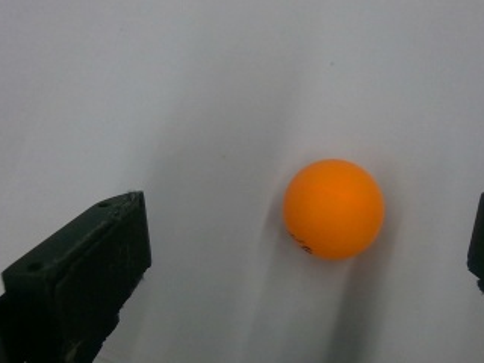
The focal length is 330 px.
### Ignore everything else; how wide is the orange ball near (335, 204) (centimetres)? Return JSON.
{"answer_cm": 3.7}

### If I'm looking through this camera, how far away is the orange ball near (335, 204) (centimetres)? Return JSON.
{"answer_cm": 11.5}

